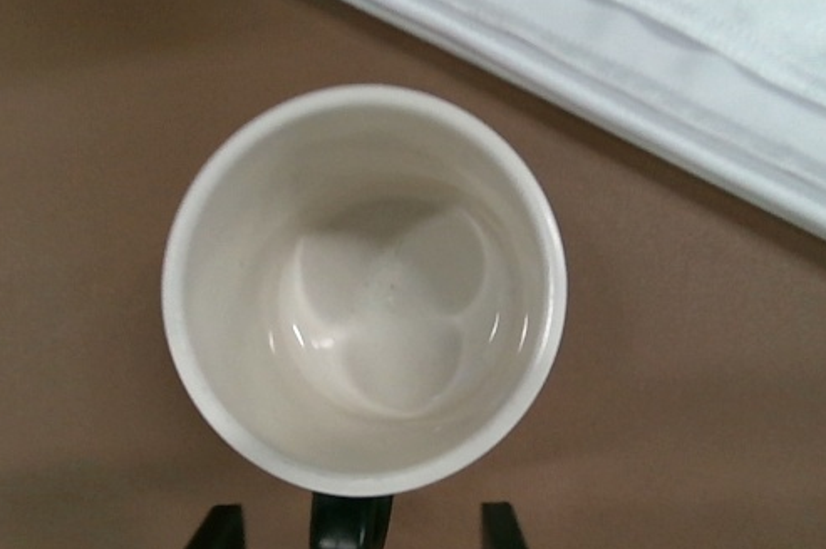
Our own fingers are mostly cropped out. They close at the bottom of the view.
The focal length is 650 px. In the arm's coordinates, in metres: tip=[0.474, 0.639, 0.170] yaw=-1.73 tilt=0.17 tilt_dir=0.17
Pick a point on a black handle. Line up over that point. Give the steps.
Black handle: pixel (352, 543)
Where the gripper would land: (373, 502)
Error right in the picture: about -0.010 m
Error up in the picture: about -0.021 m
Picture right, in the arm's axes = (cos(yaw), sin(yaw)) = (cos(-1.73), sin(-1.73)) = (-0.159, -0.987)
Picture up, in the arm's axes = (-sin(yaw), cos(yaw)) = (0.987, -0.159)
Move = error right * picture right + error up * picture up = -0.010 * (-0.159, -0.987) + (-0.021) * (0.987, -0.159) = (-0.019, 0.013) m
Goal = tip + move = (0.474, 0.639) + (-0.019, 0.013) = (0.455, 0.652) m
Distance to move = sqrt((-0.019)^2 + 0.013^2) = 0.023 m
Lined up before moving (within 0.02 m)? 0.023 >= 0.02, so no
